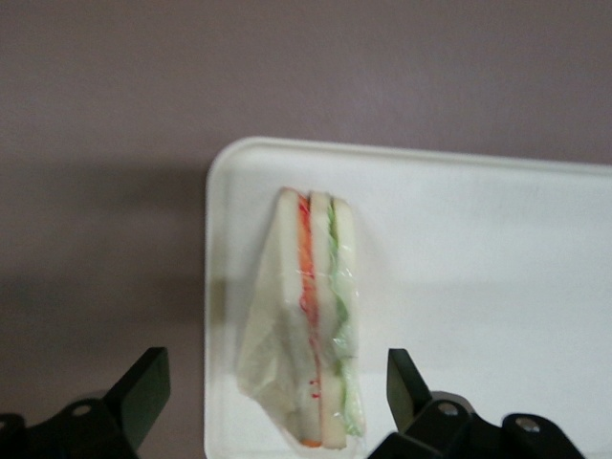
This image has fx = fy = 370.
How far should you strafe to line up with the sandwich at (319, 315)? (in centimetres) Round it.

right by 2 cm

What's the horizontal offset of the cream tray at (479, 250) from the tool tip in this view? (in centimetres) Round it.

right by 14 cm

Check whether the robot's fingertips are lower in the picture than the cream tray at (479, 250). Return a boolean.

true

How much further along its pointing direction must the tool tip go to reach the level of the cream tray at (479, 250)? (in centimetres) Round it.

12 cm

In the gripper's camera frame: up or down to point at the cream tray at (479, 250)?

up

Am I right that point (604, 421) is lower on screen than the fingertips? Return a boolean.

true

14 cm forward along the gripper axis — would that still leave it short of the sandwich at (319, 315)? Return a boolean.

false

